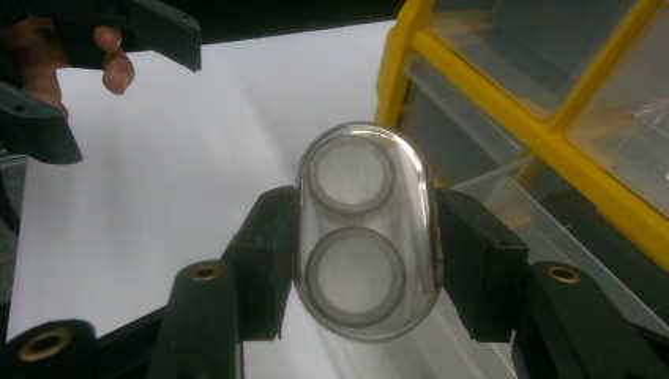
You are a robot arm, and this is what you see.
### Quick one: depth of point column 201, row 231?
260 mm, roughly.

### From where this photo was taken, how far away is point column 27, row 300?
215 mm.

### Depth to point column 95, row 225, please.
Its depth is about 254 mm.

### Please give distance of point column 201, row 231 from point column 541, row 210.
About 227 mm.

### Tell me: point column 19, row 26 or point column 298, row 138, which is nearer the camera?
Point column 19, row 26 is closest.

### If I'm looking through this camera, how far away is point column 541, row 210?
About 185 mm.

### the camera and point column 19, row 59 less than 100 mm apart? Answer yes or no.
no

